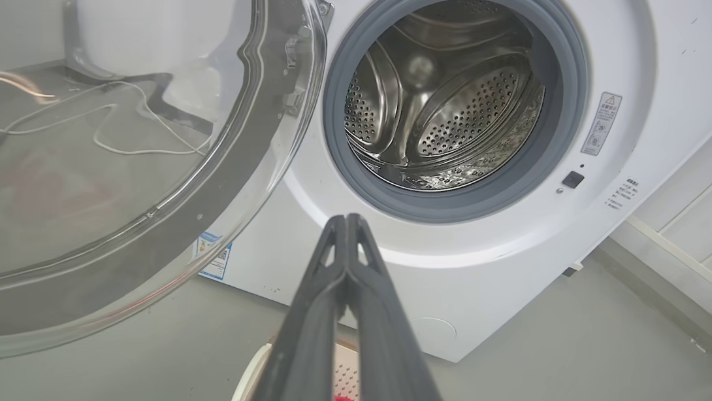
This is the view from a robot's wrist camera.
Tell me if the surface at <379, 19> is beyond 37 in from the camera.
no
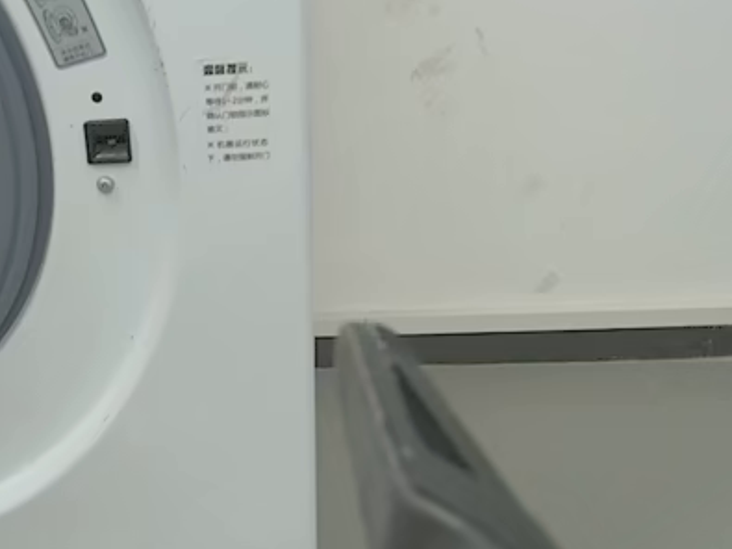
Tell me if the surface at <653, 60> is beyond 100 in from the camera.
no
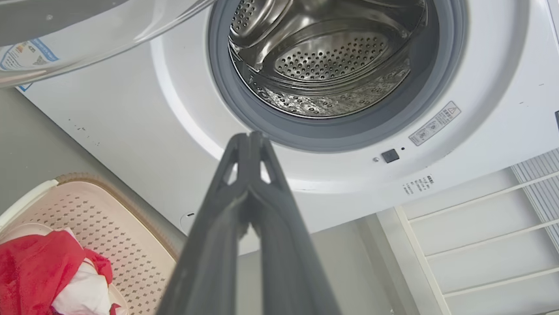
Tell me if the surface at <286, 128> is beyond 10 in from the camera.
yes
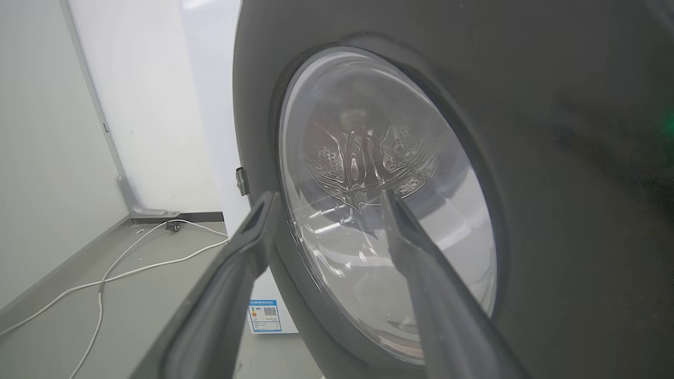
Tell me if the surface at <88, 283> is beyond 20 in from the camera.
yes
